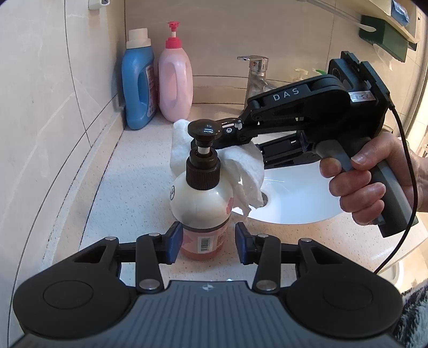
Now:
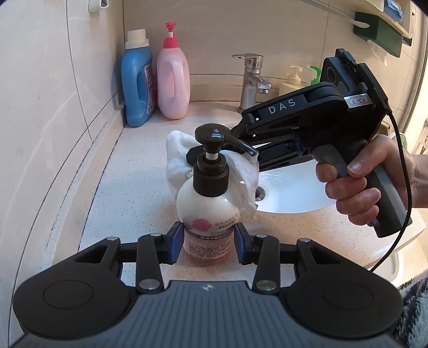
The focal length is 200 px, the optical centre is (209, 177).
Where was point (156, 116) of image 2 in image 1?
[157, 119]
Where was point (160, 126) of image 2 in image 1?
[161, 129]
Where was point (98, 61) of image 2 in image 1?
[98, 61]
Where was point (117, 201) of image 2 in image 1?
[117, 210]
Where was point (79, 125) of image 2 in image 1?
[76, 129]
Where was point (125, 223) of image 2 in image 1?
[124, 234]
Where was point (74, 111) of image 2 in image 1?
[71, 114]
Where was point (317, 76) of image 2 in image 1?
hidden
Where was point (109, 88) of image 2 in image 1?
[109, 89]
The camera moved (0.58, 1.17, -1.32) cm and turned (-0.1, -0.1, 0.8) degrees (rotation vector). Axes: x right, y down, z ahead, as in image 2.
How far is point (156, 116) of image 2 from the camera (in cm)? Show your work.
In image 1: (157, 119)
Lens distortion: small
Corrected for the turn = (157, 119) rotated by (0.1, 0.1, -0.8) degrees = (157, 119)
Parallax in y = 119 − 116 = 3 px, too small to triangulate
Depth by eye ≈ 48.4 cm
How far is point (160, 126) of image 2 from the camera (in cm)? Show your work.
In image 1: (161, 129)
Lens distortion: small
Corrected for the turn = (161, 129) rotated by (0.1, 0.1, -0.8) degrees = (161, 129)
Parallax in y = 129 − 126 = 3 px, too small to triangulate
Depth by eye ≈ 44.5 cm
